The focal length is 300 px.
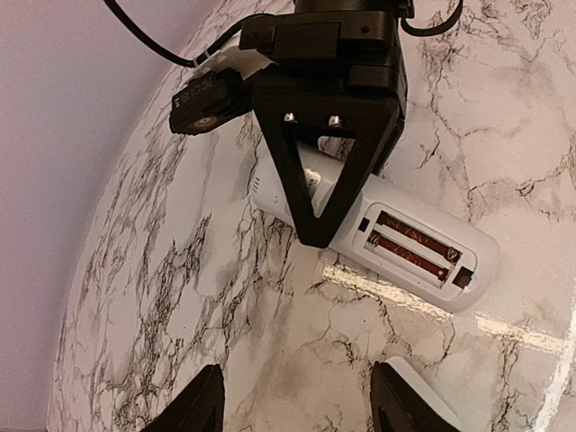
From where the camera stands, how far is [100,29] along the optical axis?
16.12 inches

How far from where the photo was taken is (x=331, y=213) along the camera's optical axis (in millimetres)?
142

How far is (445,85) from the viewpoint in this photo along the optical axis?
7.90 inches

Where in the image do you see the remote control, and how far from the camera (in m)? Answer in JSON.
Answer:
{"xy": [400, 202], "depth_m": 0.138}

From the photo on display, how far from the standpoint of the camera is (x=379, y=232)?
14.4 centimetres

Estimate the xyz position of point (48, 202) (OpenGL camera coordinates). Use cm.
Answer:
(-44.0, 3.5, -42.3)

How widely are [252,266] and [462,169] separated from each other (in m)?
0.172

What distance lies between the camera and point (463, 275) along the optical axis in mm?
128

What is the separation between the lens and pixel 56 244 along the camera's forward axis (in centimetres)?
44.6

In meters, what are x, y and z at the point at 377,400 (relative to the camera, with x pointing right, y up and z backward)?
(0.028, -0.058, -0.085)

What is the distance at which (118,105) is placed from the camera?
0.488 metres

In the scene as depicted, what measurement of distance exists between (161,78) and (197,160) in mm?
349

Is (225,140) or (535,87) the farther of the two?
(225,140)

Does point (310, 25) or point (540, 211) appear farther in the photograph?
point (540, 211)

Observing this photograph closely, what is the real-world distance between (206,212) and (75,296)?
0.350 metres

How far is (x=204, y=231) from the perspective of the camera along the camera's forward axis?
28.4 centimetres

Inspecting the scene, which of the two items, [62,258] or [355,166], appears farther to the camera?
[62,258]

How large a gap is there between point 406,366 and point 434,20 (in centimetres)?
29.5
